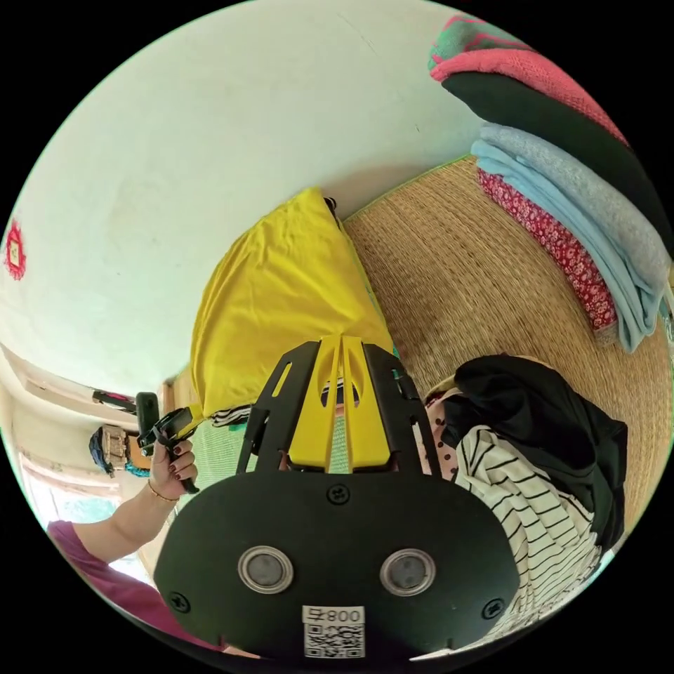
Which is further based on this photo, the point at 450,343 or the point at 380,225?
the point at 380,225

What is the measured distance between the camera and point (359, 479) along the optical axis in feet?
0.156

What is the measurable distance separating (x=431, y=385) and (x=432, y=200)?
30.8 cm

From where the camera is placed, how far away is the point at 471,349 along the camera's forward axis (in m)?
0.198

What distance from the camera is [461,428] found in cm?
11.9

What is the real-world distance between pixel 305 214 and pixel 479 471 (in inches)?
13.34

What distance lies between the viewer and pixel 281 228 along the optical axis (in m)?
0.251

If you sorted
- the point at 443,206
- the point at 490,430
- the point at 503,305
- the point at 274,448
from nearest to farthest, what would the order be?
the point at 274,448
the point at 490,430
the point at 503,305
the point at 443,206

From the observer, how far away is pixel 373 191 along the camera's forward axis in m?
0.321

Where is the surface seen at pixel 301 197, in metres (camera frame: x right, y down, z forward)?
(-0.054, -0.229, 0.258)

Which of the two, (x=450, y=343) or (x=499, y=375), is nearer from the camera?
(x=499, y=375)

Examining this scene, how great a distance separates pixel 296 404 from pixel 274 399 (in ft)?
0.033

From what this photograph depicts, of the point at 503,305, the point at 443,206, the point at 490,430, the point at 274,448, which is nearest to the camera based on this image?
the point at 274,448

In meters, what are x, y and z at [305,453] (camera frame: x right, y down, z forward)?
(-0.010, 0.038, 0.060)

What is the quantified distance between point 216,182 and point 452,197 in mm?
411

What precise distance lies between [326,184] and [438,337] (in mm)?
330

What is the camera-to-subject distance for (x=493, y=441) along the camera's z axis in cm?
10.0

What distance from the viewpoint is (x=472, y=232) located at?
0.722ft

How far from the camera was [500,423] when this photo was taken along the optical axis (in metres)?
0.103

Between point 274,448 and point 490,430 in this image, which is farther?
point 490,430

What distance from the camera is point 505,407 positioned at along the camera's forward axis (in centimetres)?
10.4

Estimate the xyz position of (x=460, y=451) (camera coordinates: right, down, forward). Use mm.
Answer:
(90, 78, 110)

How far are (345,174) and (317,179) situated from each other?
0.171ft
